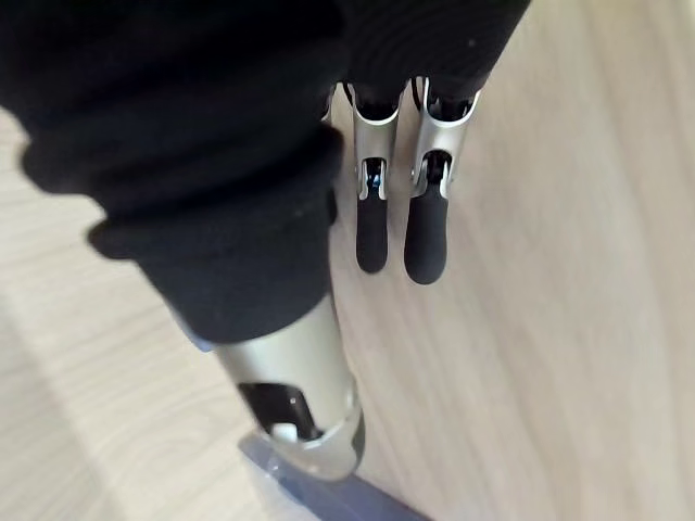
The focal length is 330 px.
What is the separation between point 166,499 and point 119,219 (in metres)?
0.37

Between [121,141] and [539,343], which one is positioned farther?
[539,343]

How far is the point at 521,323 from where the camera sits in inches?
4.22

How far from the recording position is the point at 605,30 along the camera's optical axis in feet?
0.23

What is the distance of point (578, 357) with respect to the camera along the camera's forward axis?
0.10 m

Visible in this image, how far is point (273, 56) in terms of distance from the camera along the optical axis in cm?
4.2

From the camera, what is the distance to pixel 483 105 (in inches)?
3.58

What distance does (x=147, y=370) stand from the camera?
31.2 centimetres

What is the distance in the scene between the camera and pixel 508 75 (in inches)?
3.33

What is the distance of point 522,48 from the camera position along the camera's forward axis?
0.263ft

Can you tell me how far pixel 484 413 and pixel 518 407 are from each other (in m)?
0.01

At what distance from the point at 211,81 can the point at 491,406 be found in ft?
0.45

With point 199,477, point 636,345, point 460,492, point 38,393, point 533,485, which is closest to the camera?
point 636,345

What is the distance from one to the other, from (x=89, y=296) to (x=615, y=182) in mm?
363

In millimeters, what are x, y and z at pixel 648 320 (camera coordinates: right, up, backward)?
(81, -12, -85)

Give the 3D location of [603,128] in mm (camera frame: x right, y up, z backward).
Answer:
(62, 34, -76)

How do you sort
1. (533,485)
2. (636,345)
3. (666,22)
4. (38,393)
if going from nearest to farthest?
(666,22), (636,345), (533,485), (38,393)

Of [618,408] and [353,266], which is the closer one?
[618,408]

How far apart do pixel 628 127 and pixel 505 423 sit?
4.15 inches

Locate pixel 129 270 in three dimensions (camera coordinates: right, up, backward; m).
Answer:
(-0.199, 0.003, -0.312)

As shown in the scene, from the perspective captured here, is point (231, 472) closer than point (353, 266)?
No

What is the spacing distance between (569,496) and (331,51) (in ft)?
0.53

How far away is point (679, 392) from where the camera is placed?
0.09 m
